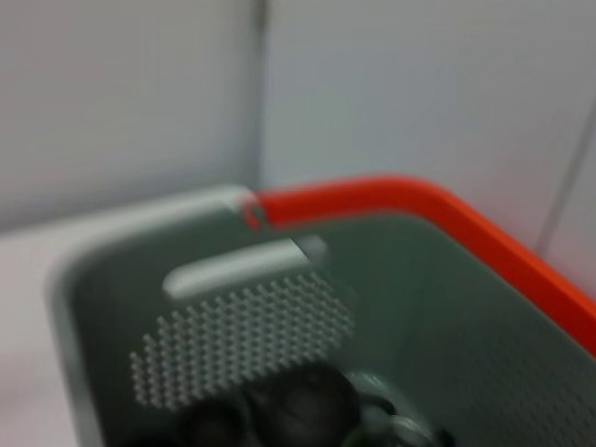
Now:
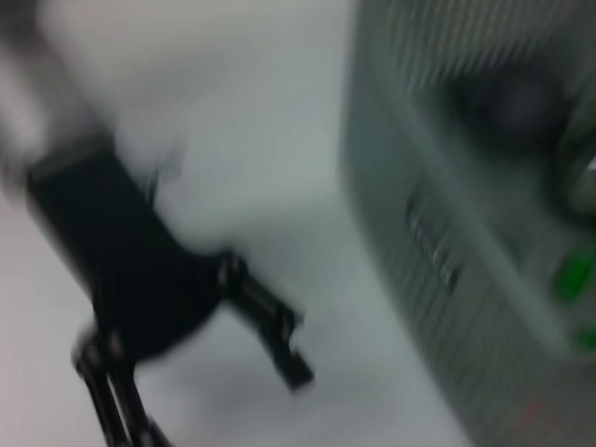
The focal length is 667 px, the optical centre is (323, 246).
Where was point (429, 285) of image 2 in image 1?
out of view
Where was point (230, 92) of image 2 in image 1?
[5, 406]
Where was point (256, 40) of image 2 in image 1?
[47, 343]
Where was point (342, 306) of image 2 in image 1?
out of view
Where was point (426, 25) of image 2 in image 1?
[201, 340]
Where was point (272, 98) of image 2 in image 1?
[51, 411]
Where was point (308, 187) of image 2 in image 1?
out of view
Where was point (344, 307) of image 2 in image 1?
out of view
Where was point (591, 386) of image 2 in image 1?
out of view
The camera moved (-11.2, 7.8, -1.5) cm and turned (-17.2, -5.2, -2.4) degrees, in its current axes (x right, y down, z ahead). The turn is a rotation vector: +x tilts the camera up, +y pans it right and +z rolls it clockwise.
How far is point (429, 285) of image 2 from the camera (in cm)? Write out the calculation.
Same point in image 1: out of view, so can't triangulate
Depth by eye: about 38.6 cm
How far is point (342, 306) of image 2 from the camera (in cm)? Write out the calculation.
Same point in image 1: out of view, so can't triangulate
Depth by eye: about 45.5 cm
